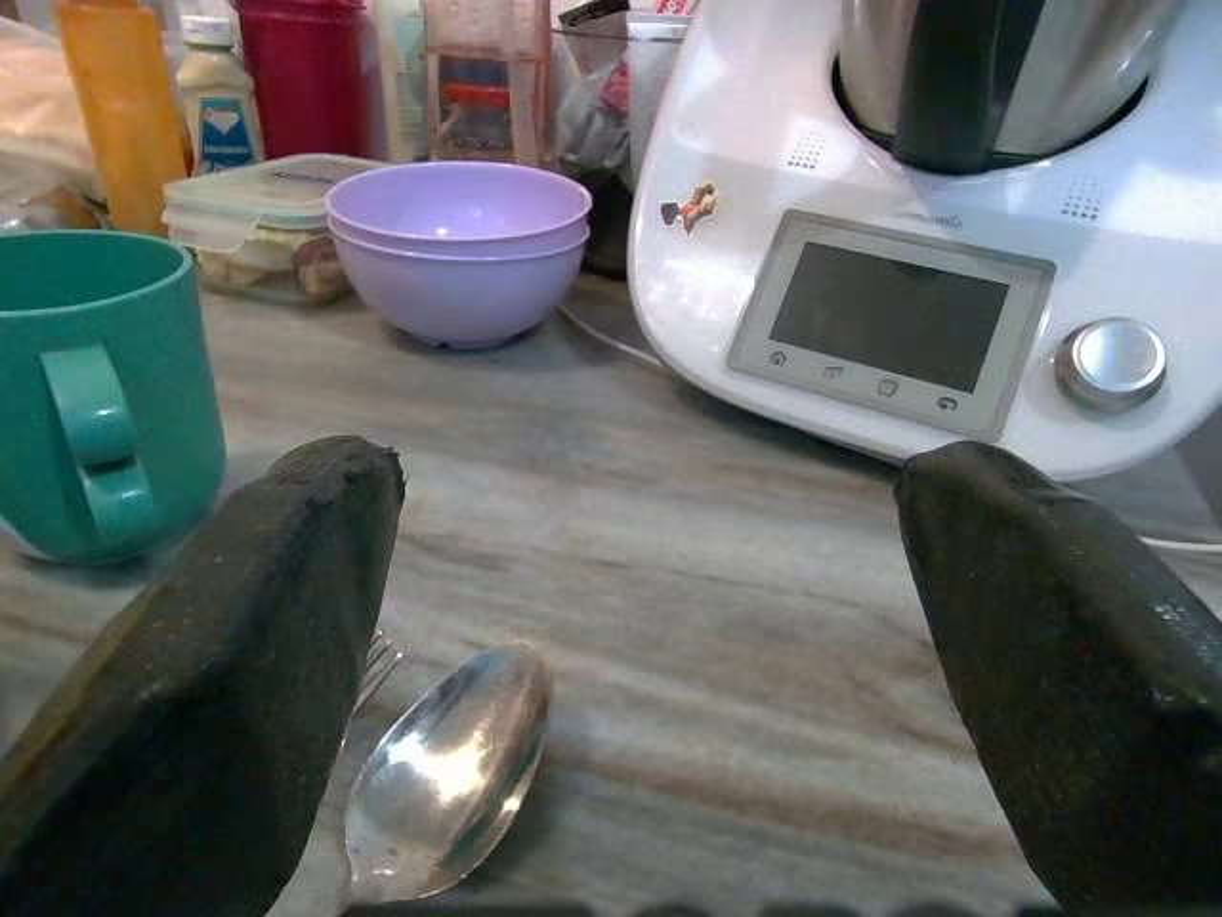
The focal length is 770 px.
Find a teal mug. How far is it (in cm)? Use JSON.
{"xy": [98, 390], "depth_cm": 20.5}
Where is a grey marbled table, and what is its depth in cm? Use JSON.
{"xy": [726, 556], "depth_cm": 28.8}
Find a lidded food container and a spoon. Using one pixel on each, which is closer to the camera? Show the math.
Lidded food container: pixel (268, 224), depth ~ 42.7 cm
Spoon: pixel (445, 776), depth ~ 18.0 cm
Comparison: 18.0 < 42.7
Closer to the camera: spoon
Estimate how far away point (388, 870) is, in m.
0.172
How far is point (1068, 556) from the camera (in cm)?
6.8
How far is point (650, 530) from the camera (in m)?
0.298
